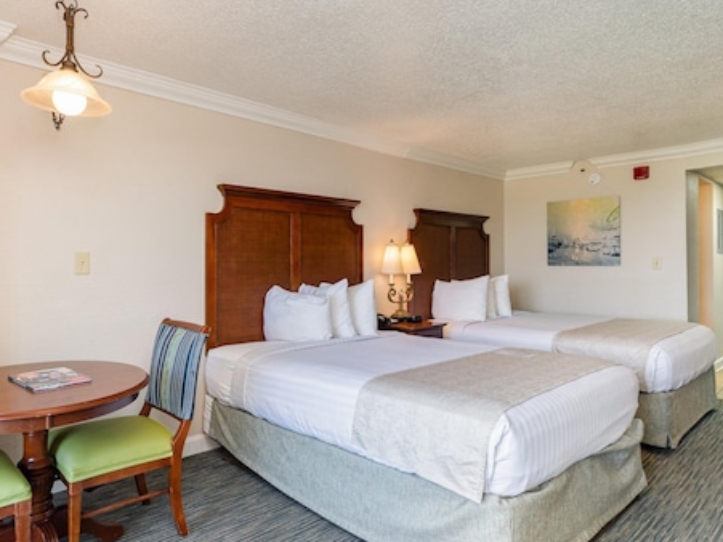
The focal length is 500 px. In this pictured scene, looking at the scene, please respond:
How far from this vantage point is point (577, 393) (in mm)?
2284

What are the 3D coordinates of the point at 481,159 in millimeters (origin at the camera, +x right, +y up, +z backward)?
(1254, 1195, -5458)

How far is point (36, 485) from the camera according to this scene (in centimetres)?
192

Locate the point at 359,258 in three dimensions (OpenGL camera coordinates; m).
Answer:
(-0.03, 0.11, -4.33)

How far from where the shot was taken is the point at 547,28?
247cm

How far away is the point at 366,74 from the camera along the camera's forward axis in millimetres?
2975

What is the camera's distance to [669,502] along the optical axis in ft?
9.16

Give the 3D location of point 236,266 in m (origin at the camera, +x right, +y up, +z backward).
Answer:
(-0.89, 0.03, -3.40)

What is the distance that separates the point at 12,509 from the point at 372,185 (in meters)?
3.52

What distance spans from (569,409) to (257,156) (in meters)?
2.54

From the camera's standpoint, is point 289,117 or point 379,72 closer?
point 379,72

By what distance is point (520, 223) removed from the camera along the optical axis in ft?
20.1

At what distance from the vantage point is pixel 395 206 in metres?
4.74

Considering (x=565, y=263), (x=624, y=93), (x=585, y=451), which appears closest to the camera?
(x=585, y=451)

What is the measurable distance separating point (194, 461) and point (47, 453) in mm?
1243

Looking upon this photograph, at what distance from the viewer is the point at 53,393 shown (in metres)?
1.79

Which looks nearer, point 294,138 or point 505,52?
point 505,52

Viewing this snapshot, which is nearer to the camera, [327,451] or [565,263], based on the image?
[327,451]

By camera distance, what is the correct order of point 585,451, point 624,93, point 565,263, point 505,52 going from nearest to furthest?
point 585,451
point 505,52
point 624,93
point 565,263

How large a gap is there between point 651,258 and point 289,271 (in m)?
3.67

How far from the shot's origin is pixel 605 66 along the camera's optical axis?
297cm

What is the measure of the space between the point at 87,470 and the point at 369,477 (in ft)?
3.85

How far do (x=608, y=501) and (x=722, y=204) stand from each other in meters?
5.24
